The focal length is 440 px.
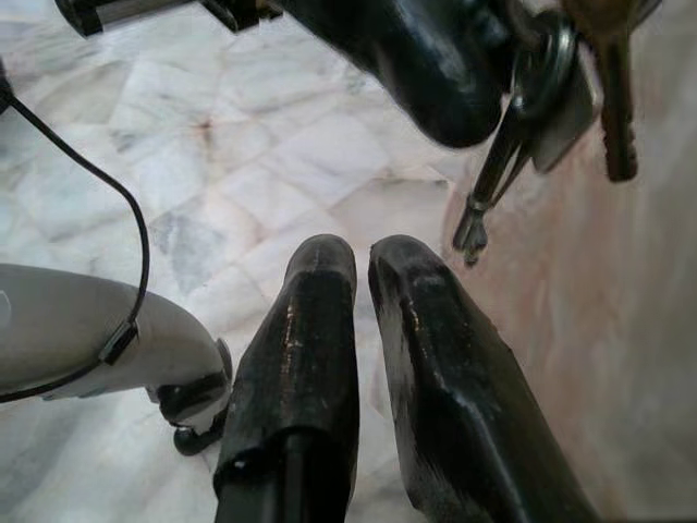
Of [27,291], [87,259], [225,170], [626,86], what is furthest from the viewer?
[225,170]

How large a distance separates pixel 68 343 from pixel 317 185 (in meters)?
0.954

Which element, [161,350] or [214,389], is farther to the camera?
[214,389]

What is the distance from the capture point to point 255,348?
0.068 m

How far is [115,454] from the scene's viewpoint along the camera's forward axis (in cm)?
84.9

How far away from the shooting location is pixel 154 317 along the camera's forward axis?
36.4cm

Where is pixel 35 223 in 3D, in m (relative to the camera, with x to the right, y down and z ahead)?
(-0.819, -0.087, 1.143)

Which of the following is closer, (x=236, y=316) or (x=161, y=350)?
(x=161, y=350)

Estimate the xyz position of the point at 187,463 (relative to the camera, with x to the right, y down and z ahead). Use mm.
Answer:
(-302, 391, 824)

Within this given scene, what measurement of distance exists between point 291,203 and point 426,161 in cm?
40.5

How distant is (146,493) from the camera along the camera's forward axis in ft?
2.640

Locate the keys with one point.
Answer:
(543, 97)

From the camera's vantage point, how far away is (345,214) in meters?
1.140

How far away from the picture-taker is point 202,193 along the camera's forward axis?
118.5 centimetres

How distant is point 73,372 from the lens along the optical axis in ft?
0.972

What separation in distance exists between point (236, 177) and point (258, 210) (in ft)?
0.473

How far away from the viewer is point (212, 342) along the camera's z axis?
1.573 feet

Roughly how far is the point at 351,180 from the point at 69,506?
3.096 feet
